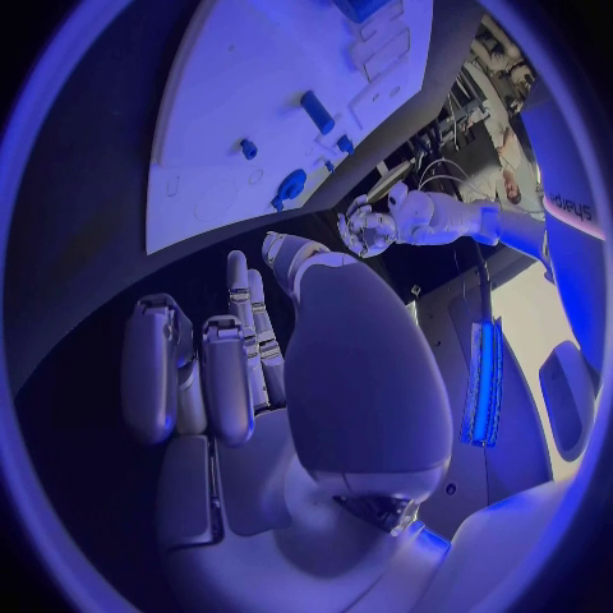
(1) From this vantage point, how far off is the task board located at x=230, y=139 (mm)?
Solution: The camera is 130 millimeters from the task board located at x=230, y=139.
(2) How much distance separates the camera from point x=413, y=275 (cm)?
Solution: Around 280.7 centimeters.
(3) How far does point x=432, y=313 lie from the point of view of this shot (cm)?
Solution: Roughly 244.4 centimeters.
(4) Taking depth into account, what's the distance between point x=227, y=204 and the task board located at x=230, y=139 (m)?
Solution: 0.099 meters or so.
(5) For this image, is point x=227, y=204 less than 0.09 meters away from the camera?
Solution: nope
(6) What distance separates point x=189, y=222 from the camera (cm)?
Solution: That's 18.6 centimeters.
